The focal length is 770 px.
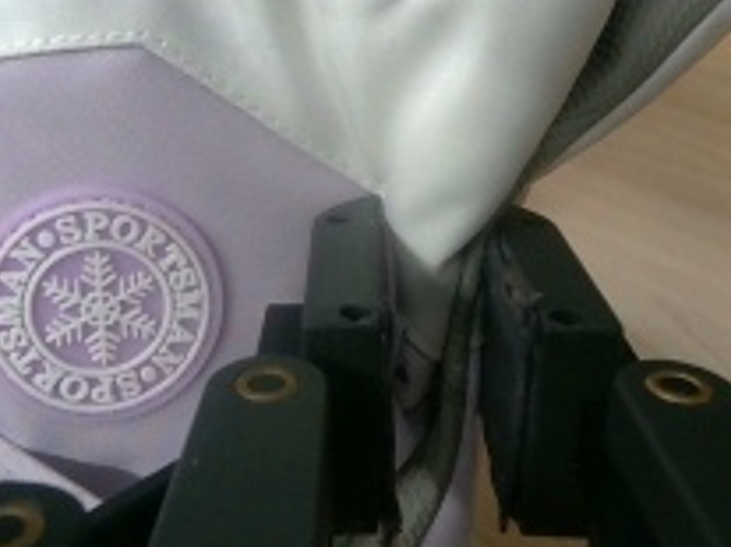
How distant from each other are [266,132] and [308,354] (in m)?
0.034

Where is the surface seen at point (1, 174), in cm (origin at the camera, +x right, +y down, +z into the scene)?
(-4.3, -1.2, 9.0)

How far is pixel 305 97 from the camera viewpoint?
0.315 feet

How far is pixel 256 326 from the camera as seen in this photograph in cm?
9.9

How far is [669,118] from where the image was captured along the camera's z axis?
0.961 ft

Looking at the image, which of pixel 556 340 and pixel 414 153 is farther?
pixel 414 153

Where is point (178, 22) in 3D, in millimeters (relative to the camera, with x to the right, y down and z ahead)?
(-23, -30, 91)

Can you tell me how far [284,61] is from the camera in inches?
3.72

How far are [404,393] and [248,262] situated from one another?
2.6 cm

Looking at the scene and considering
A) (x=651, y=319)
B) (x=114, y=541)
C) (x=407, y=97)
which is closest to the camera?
(x=114, y=541)

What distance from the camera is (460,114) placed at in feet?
0.300

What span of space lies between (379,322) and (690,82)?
0.267 metres

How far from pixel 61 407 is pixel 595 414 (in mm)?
63

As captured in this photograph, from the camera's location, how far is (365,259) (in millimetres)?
85

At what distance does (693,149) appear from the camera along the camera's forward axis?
0.928 feet

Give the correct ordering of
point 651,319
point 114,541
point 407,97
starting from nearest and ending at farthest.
point 114,541
point 407,97
point 651,319

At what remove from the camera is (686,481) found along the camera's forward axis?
5.9 centimetres

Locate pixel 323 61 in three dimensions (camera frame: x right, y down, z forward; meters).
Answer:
(-0.005, -0.027, 0.095)

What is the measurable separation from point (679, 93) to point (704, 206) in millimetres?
53

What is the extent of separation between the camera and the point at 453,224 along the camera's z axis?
0.319 feet

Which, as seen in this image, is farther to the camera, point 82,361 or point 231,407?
point 82,361

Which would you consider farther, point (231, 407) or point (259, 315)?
point (259, 315)

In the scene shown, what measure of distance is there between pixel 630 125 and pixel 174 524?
0.917 feet
